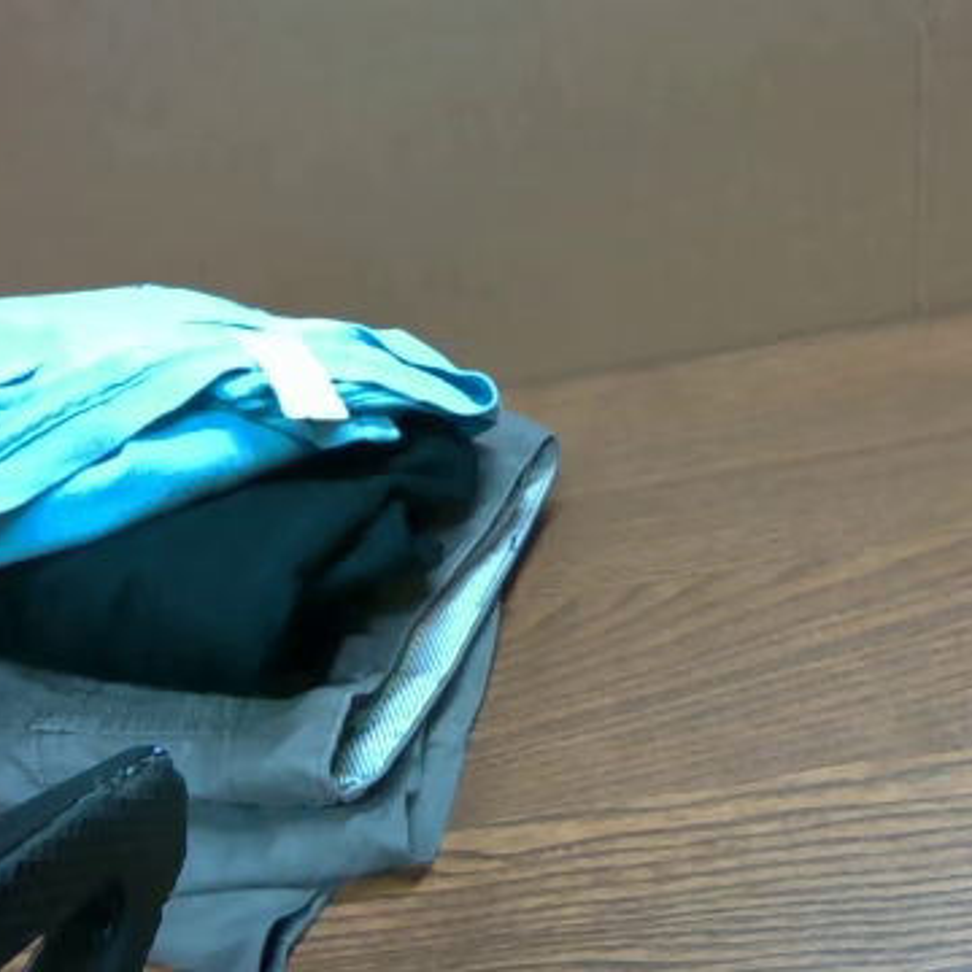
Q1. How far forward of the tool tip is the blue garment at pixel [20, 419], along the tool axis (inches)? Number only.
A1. 6.7

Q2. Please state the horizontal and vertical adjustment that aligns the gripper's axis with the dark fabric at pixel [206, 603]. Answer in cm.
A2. 12.0 to the left, 7.4 down

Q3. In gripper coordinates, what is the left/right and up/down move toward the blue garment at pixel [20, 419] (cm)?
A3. 17.5 to the left, 2.4 down

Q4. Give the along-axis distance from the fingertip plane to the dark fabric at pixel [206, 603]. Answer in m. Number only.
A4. 0.148

